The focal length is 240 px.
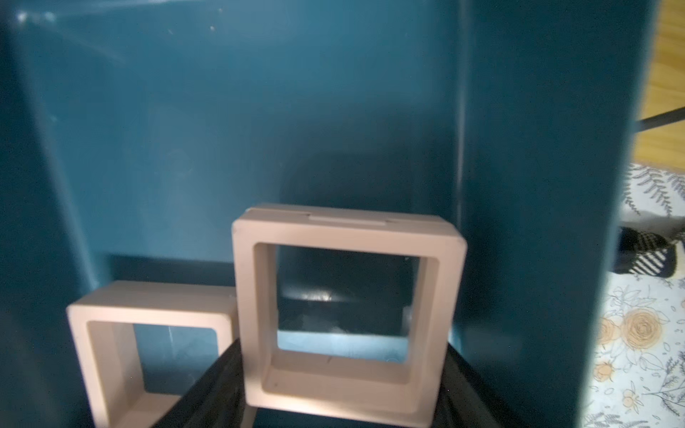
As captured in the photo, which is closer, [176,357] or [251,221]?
[251,221]

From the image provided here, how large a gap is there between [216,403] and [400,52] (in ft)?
0.406

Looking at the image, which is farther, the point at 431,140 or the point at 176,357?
the point at 176,357

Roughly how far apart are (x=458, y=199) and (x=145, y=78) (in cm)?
13.3

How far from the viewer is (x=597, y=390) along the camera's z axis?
24.7 centimetres

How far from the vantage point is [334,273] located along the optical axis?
105mm

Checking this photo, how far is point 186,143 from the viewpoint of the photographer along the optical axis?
0.326 ft

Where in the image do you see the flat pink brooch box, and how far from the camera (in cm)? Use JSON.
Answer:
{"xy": [111, 326], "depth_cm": 11.0}

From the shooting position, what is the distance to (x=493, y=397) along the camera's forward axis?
0.064m

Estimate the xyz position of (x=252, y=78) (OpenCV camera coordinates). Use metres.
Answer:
(-0.034, -0.049, 0.093)

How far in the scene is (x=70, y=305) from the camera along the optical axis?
100 millimetres

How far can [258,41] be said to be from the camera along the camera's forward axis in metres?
0.091

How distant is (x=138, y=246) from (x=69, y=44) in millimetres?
78

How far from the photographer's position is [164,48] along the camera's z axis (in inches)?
3.63

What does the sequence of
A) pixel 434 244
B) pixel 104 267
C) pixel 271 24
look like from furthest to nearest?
pixel 104 267
pixel 271 24
pixel 434 244

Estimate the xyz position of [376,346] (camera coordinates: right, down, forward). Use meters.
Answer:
(0.017, 0.057, 0.110)

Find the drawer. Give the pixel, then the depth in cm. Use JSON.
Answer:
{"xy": [222, 129], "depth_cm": 9.8}

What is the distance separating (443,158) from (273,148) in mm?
69

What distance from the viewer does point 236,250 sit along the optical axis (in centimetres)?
7.2

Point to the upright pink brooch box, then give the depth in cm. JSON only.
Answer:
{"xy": [348, 307], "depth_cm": 10.8}
